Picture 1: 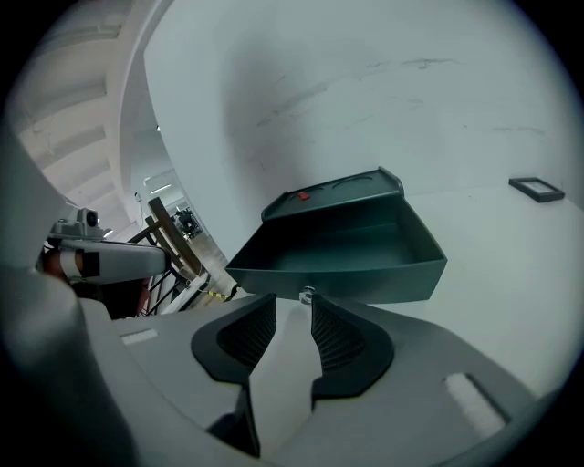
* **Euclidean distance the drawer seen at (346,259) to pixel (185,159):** 72.2 cm
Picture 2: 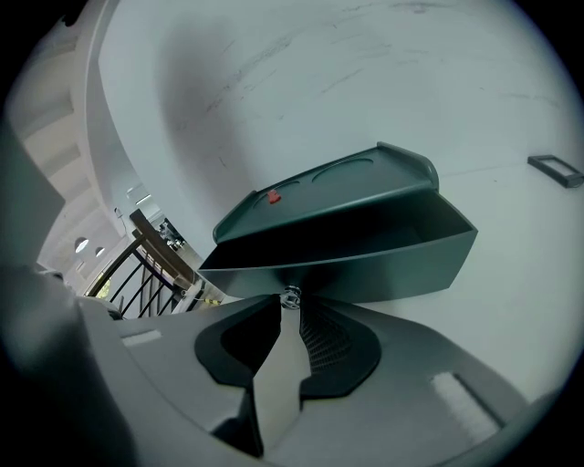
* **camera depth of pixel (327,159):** 20.7 cm
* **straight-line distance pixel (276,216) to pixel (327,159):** 14.0 cm
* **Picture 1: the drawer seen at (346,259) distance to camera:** 18.3 cm
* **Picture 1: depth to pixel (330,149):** 27.9 cm
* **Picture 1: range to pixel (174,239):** 139.1 cm
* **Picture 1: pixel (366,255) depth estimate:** 17.8 cm
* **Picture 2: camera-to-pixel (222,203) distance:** 34.7 cm
